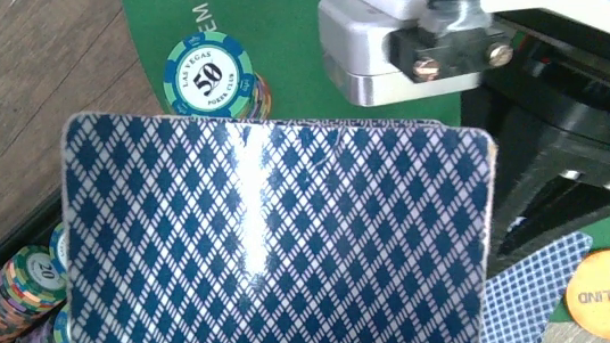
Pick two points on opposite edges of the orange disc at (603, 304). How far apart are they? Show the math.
True size ≈ 4.6 cm
Opposite edges: (603, 251), (603, 336)
Size in the image = 336 − 251 = 85 px
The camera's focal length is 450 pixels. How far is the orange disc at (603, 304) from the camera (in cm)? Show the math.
Depth = focal length × true size / size in the image = 450 × 4.6 / 85 = 24.4 cm
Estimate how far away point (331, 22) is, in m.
0.13
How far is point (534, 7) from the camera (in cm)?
10.9
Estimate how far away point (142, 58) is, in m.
0.28
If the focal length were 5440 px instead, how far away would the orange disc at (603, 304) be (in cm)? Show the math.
Depth = focal length × true size / size in the image = 5440 × 4.6 / 85 = 294.4 cm
